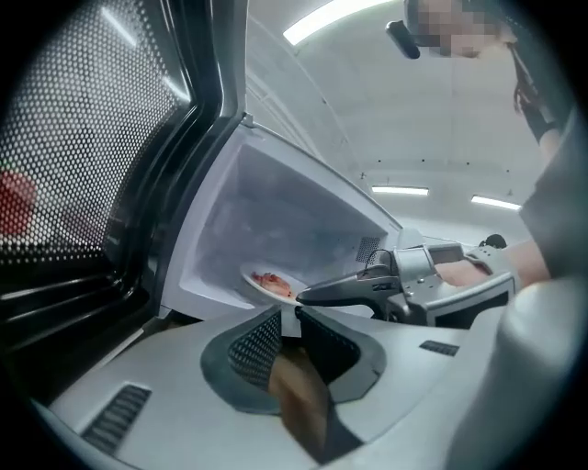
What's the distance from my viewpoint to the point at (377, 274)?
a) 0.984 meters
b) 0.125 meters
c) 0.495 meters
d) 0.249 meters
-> b
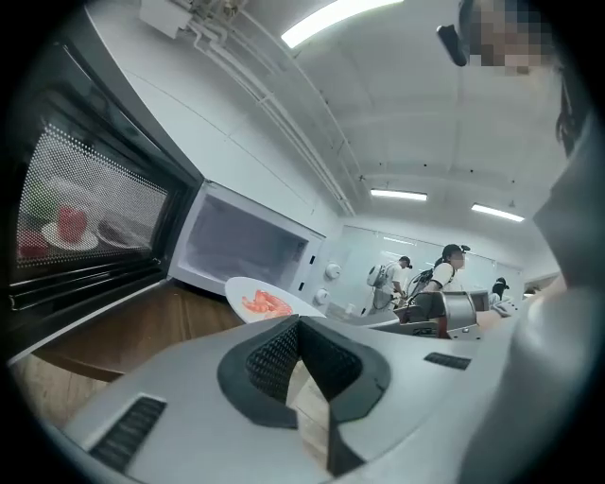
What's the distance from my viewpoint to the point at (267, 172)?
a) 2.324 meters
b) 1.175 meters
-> a
